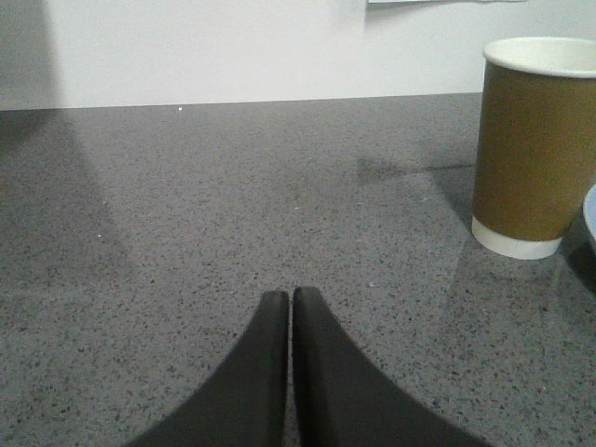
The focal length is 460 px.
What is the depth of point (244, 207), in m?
0.364
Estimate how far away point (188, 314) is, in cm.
26.6
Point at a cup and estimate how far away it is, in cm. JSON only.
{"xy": [531, 140], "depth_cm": 26.3}
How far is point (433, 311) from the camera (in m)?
0.260
